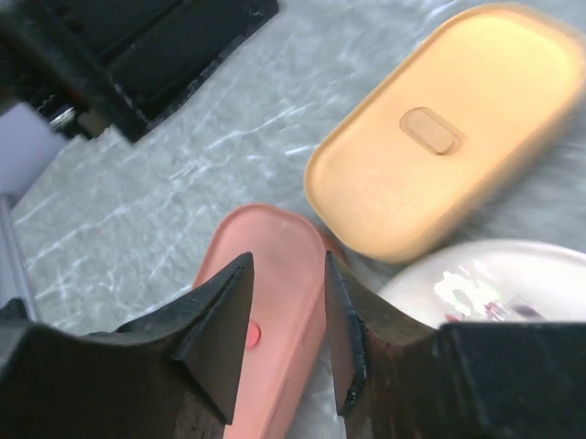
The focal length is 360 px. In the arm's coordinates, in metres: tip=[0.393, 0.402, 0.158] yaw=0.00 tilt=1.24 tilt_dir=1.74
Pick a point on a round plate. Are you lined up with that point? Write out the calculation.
Round plate: pixel (495, 279)
Spot straight below the gripper: (378, 296)
Error right in the picture ≈ 0.079 m
Error up in the picture ≈ 0.007 m
Picture right, in the arm's axes = (cos(yaw), sin(yaw)) = (cos(0.00), sin(0.00)) = (1.000, 0.000)
Picture up, in the arm's axes = (-sin(yaw), cos(yaw)) = (0.000, 1.000)
Move = error right × picture right + error up × picture up = 0.079 × (1.000, 0.000) + 0.007 × (0.000, 1.000) = (0.079, 0.007) m
Goal = tip + move = (0.393, 0.402) + (0.079, 0.007) = (0.472, 0.409) m
Length of the move = √(0.079² + 0.007²) = 0.079 m
Lined up (within 0.02 m)? 0.079 ≥ 0.02, so no
